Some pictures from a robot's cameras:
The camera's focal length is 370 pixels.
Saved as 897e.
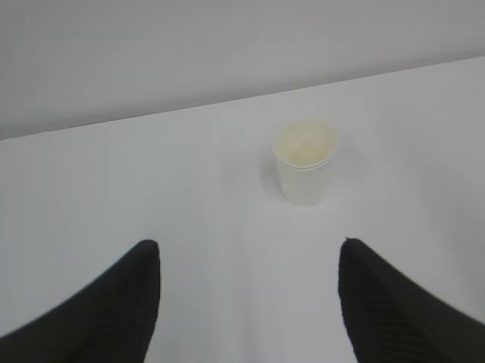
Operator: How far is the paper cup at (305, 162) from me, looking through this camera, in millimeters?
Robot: 392 mm.
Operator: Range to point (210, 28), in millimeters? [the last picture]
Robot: 509 mm.
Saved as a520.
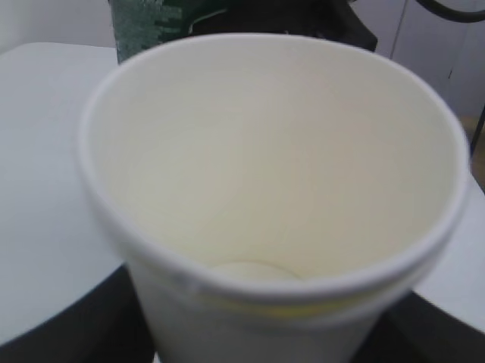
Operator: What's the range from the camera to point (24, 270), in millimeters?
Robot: 215 mm.
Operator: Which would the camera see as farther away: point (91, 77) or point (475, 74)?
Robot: Point (475, 74).
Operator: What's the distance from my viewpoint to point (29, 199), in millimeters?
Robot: 265 mm.
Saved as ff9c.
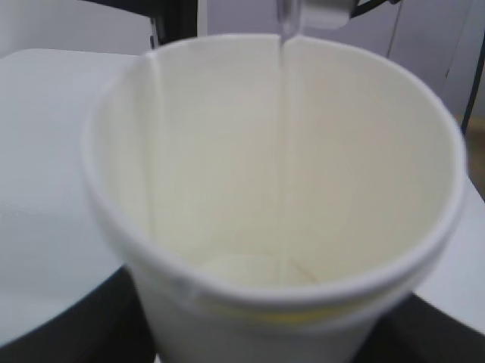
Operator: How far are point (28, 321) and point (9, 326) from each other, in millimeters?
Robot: 9 mm.
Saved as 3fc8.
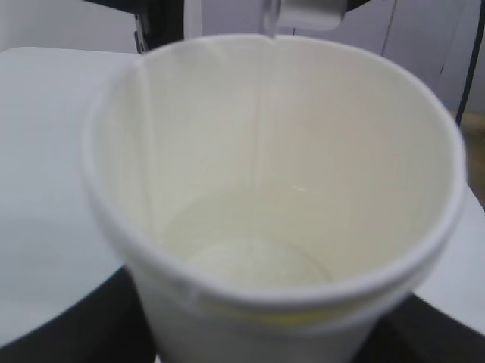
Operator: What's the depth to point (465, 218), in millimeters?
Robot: 270 mm.
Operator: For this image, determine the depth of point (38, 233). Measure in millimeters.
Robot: 241 mm.
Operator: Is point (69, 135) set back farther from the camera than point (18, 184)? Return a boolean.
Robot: True
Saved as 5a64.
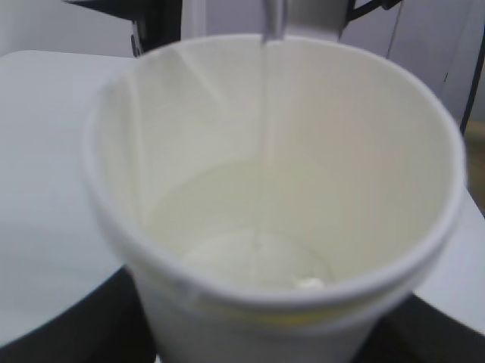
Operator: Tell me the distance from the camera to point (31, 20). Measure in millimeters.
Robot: 517 mm.
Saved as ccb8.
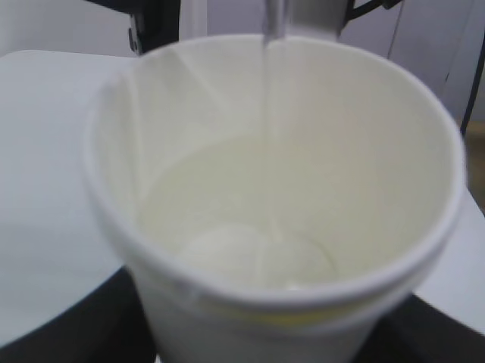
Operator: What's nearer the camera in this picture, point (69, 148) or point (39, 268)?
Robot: Point (39, 268).
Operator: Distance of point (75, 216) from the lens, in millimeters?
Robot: 256 mm.
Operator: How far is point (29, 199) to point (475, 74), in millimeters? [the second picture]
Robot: 1106 mm.
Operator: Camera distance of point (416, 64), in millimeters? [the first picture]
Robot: 602 mm.
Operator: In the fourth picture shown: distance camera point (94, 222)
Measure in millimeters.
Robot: 251 mm.
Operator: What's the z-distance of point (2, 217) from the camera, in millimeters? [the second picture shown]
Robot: 249 mm.
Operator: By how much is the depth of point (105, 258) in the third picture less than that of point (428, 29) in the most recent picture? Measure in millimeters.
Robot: 554 mm.
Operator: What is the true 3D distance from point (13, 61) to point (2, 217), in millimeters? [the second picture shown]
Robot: 318 mm.
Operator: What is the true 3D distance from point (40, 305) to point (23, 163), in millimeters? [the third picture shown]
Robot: 150 mm.
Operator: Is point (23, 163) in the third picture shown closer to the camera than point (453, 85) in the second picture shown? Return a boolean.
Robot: True
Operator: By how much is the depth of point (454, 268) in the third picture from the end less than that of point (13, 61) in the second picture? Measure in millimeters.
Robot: 249 mm.
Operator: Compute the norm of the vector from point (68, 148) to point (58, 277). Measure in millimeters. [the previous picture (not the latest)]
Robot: 146 mm.
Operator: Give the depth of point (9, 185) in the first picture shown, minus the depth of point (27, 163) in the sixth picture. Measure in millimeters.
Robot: 209 mm.
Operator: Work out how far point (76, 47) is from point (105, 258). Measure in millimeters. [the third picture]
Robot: 472 mm.
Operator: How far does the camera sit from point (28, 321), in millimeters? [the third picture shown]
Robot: 193 mm.
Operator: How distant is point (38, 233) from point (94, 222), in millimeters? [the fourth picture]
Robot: 34 mm.
